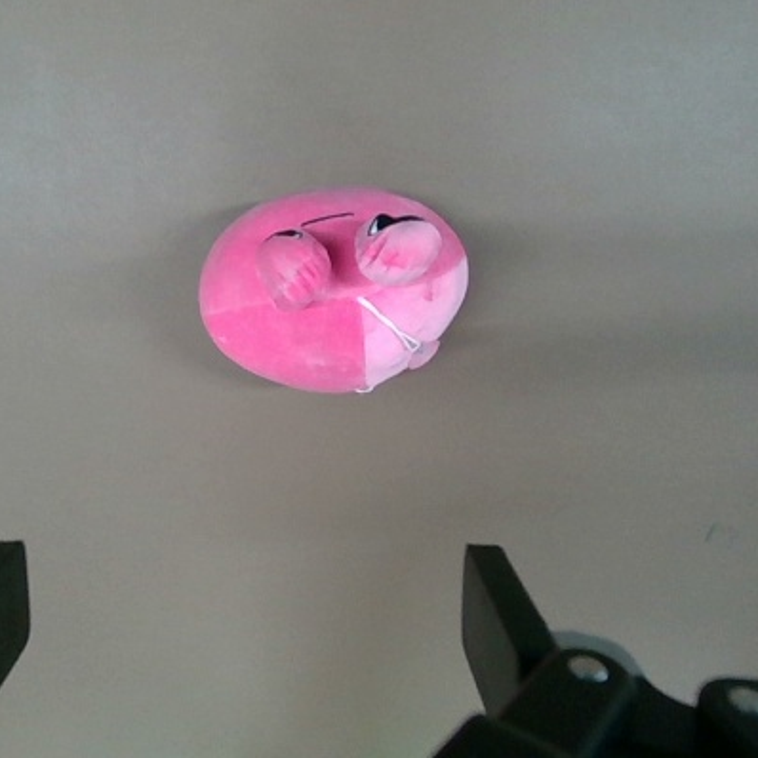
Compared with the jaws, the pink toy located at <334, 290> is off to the right.
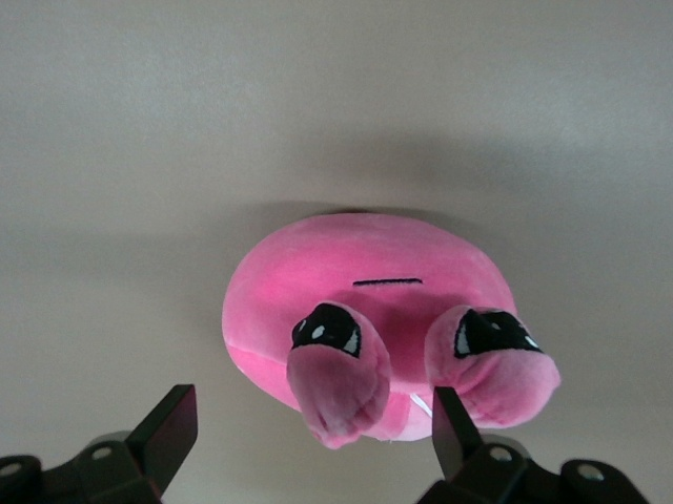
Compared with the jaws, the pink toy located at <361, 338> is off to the right.
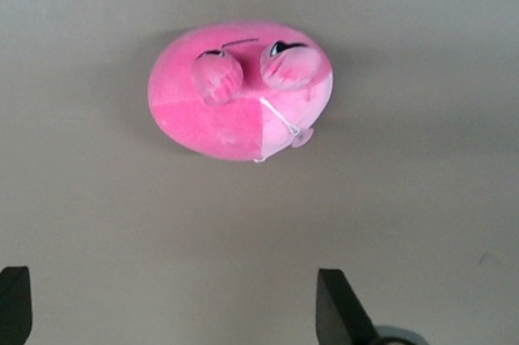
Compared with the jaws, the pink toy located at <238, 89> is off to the right.
